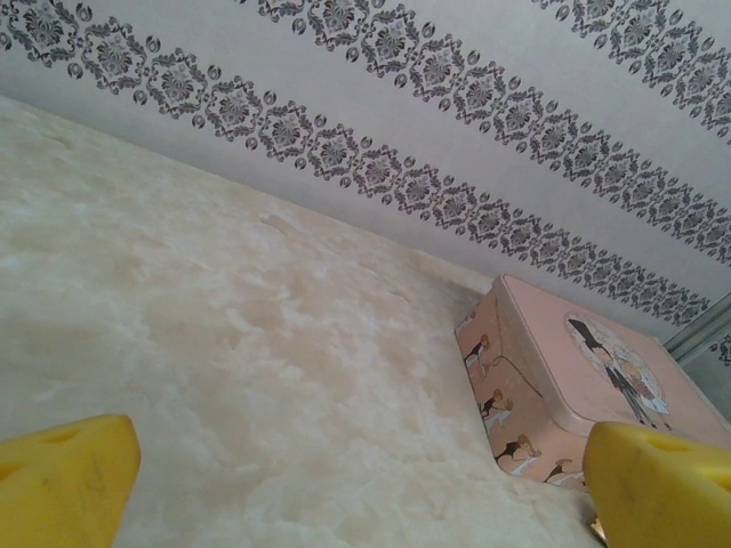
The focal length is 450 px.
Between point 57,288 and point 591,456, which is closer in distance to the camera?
point 591,456

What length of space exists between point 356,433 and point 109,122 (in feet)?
1.323

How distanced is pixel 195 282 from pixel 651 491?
344 mm

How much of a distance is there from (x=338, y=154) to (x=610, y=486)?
1.594 feet

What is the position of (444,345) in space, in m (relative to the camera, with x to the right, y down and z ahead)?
(0.091, 0.071, 0.471)

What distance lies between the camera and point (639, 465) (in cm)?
7.8

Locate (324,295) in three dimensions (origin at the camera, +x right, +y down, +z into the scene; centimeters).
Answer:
(-3.2, 1.7, 43.6)

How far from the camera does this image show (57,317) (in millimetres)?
283

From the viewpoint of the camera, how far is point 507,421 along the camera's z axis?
382mm

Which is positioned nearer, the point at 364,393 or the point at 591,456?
the point at 591,456

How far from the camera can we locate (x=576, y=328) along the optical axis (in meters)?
0.450

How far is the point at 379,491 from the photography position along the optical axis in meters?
0.303

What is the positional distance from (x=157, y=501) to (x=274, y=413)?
0.304ft

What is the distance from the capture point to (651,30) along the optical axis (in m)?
0.487

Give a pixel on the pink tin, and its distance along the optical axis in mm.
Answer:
(570,387), 354 mm

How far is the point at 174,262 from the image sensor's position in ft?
1.215

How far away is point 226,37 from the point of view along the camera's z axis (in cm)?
43.7
